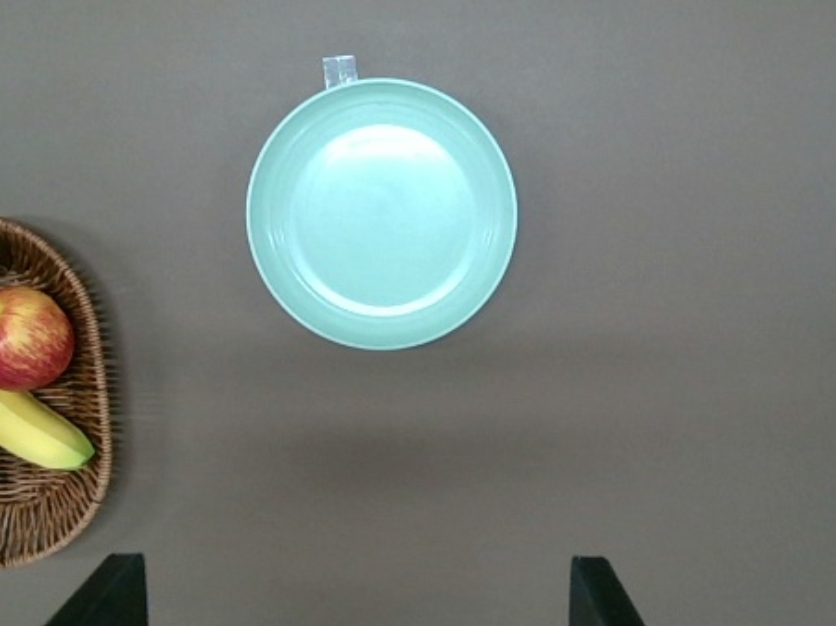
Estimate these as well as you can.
1. robot gripper, avoid the plate at <382, 191>: which vertical image direction?
Down.
2. Using the wrist camera's axes, express the position of the red apple at <12, 338> relative to the plate at <382, 191> as left/right, up/down and forward/back distances.
10 inches to the left; 4 inches down; 2 inches back.
